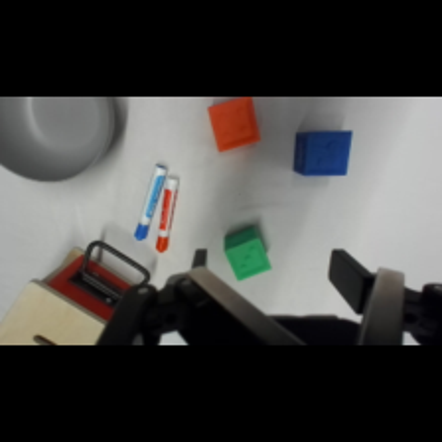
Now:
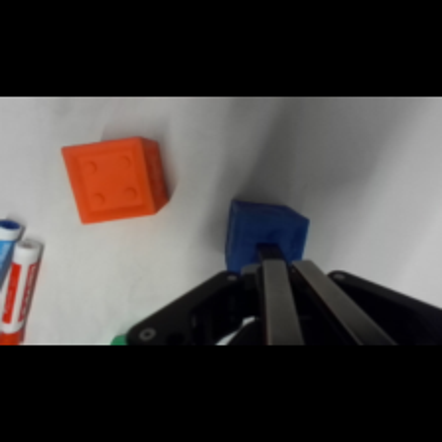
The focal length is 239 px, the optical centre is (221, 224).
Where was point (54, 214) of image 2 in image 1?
[185, 157]
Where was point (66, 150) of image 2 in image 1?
[210, 108]
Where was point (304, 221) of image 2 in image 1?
[349, 133]
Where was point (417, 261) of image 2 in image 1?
[426, 160]
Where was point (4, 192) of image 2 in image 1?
[155, 147]
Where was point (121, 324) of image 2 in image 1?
[228, 227]
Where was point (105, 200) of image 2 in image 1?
[231, 135]
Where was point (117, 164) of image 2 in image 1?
[237, 113]
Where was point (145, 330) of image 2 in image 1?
on the gripper
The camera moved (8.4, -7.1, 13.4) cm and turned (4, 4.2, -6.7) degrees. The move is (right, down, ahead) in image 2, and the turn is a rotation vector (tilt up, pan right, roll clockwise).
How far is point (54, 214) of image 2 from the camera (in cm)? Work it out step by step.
In image 1: (185, 157)
Lens distortion: small
Without the rotation = (185, 157) rotated by (-4, -4.2, 6.7) degrees = (175, 169)
Shift in x = 175 − 54 = 121 px
Pixels from centre = 175 − 221 = -46 px
Depth = (focal length × move right − pixels from centre × move ahead) ÷ shift = (239 × 8.4 − (-46) × 13.4) ÷ 121 = (2007.6 − (-616.4)) ÷ 121 = 2624 ÷ 121 = 21.7 cm
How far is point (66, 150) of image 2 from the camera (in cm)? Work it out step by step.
In image 1: (210, 108)
Lens distortion: small
Without the rotation = (210, 108) rotated by (-4, -4.2, 6.7) degrees = (205, 126)
Shift in x = 205 − 66 = 139 px
Pixels from centre = 205 − 221 = -16 px
Depth = (focal length × move right − pixels from centre × move ahead) ÷ shift = (239 × 8.4 − (-16) × 13.4) ÷ 139 = (2007.6 − (-214.4)) ÷ 139 = 2222 ÷ 139 = 16.0 cm
